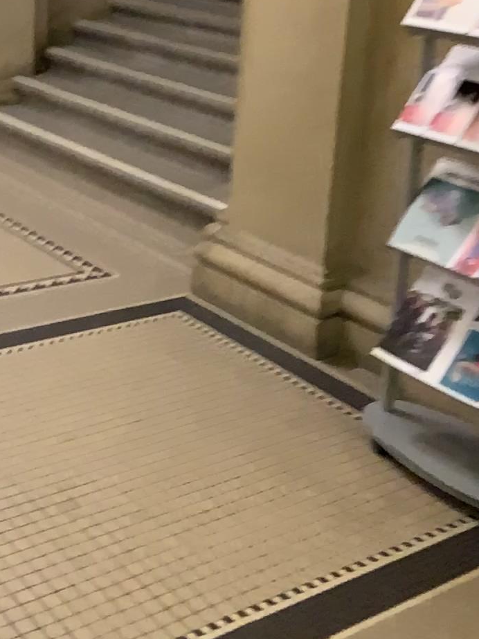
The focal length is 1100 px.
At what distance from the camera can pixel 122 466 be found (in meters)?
3.02

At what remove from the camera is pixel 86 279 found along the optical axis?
4309 mm

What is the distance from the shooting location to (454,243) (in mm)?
2914

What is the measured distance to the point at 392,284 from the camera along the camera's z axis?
346cm

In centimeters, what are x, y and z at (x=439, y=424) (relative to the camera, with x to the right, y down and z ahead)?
(56, 29, 320)

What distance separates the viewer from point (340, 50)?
357 cm

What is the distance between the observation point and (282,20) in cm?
373

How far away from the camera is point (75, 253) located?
4.57m

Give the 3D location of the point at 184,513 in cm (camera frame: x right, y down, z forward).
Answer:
(-14, 48, 283)

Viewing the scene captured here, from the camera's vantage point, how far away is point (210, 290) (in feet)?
13.8

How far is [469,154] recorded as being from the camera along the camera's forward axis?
2873mm
